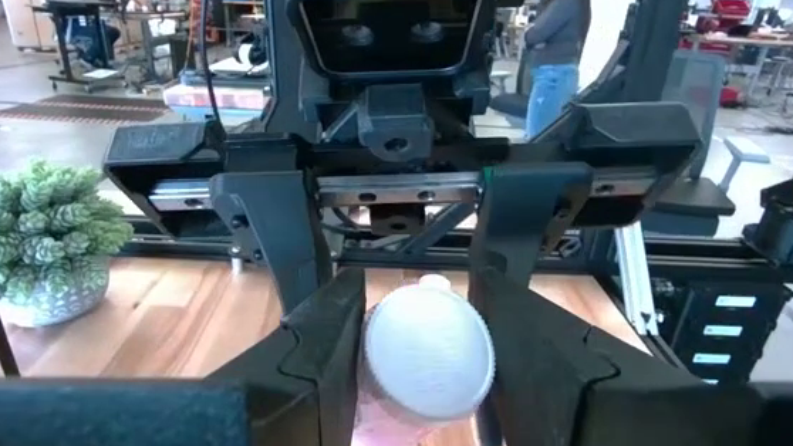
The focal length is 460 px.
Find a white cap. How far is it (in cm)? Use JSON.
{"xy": [428, 343], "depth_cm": 9.0}
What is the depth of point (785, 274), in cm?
53.4
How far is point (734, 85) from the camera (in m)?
4.499
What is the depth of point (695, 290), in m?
0.537
